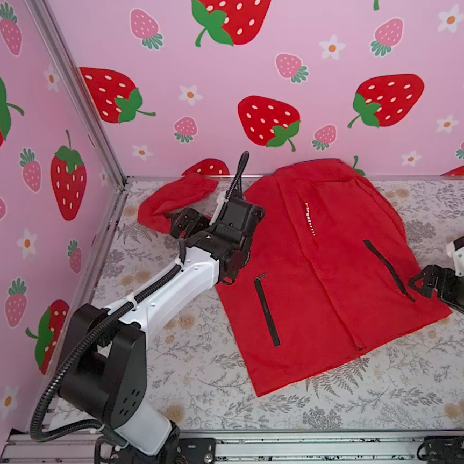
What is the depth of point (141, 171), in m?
1.240
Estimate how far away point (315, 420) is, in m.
0.802
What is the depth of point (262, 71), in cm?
100.0
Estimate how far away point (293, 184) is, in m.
1.154
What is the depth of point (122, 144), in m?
1.167
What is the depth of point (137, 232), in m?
1.103
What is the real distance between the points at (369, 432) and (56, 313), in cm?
75.4
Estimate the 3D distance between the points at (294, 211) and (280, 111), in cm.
27.9
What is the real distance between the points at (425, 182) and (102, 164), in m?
0.987
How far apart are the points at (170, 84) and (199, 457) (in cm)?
86.1
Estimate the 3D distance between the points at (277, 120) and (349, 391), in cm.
72.2
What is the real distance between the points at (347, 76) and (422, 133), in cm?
30.1
